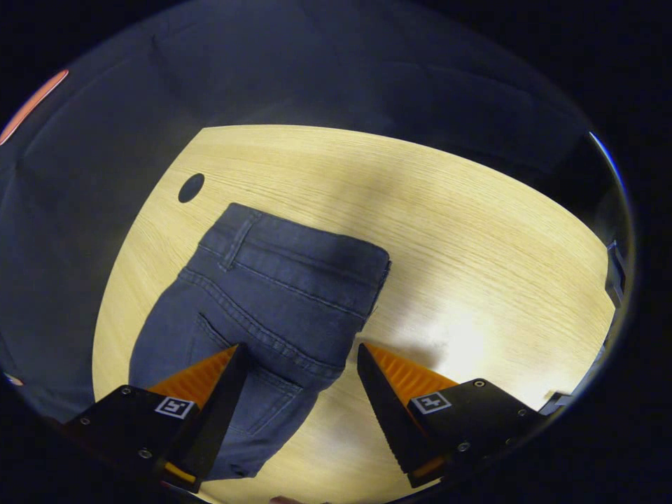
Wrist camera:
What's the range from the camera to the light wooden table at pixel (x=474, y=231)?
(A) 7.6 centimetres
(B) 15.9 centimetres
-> B
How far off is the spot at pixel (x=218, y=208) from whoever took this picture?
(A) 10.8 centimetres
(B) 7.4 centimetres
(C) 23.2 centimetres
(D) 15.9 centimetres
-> C
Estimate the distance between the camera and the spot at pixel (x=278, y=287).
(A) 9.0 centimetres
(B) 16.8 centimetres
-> B
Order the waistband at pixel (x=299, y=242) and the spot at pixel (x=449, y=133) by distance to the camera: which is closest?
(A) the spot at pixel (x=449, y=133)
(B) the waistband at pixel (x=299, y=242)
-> B
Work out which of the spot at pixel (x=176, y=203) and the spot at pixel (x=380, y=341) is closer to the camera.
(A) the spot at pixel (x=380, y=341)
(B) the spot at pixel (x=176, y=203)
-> A
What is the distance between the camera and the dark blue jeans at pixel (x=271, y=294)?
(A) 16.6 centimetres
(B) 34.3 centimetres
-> A
